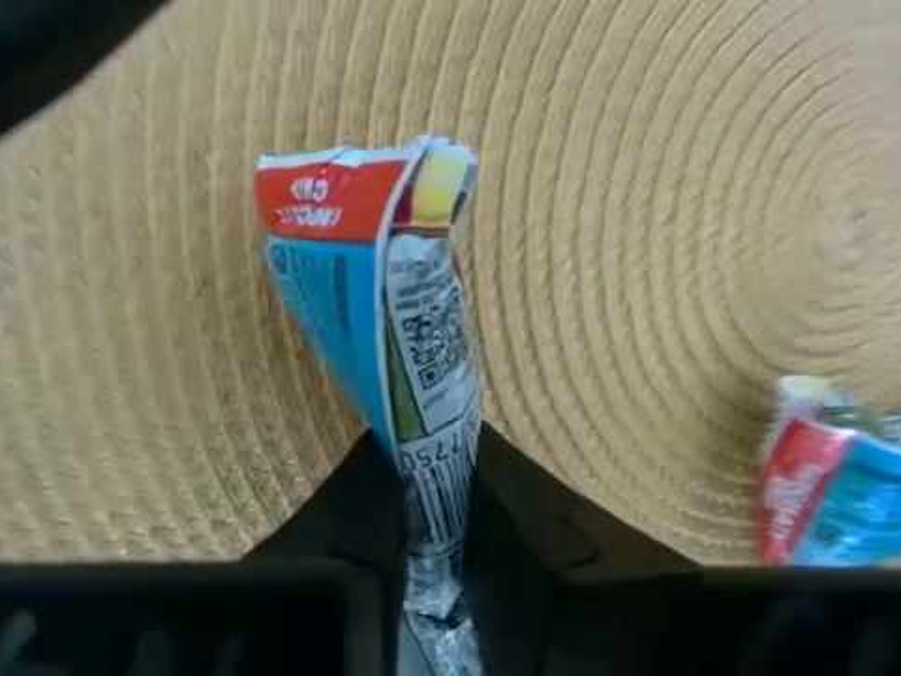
Operator: How far sideways must you move the gripper to be aligned with the bar at pixel (383, 303)?
Robot: 0.9 cm left
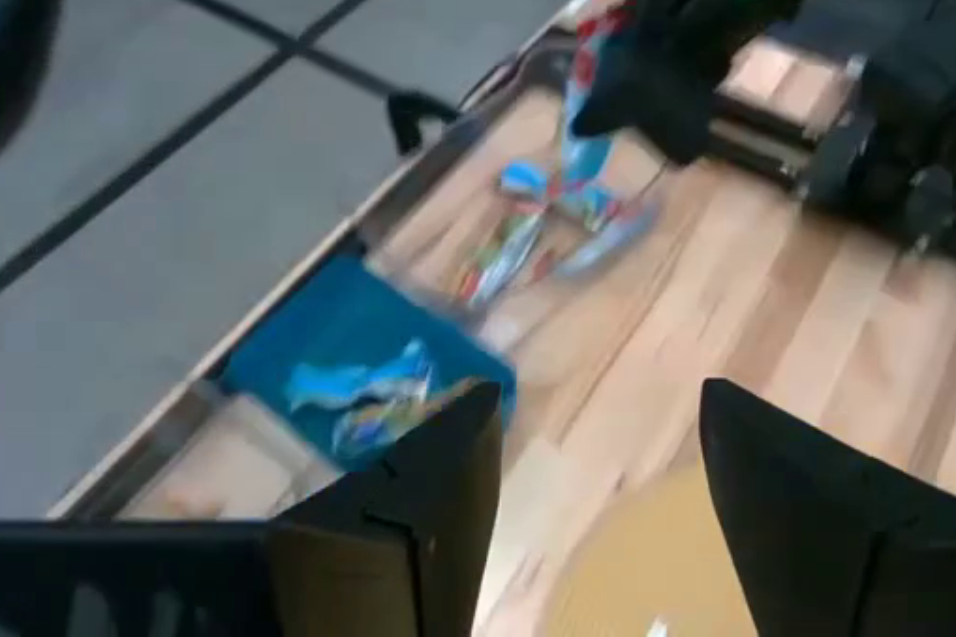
Operator: How far sideways must you move the gripper to be aligned with the blue bin at pixel (352, 367)?
Robot: 17.2 cm left
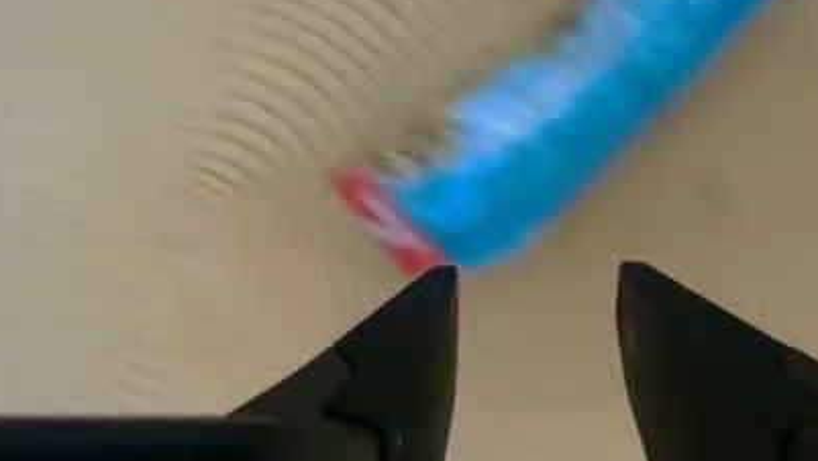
Operator: How far sideways must you move the gripper to be aligned with the blue granola bar at pixel (590, 96)?
Robot: 1.3 cm right
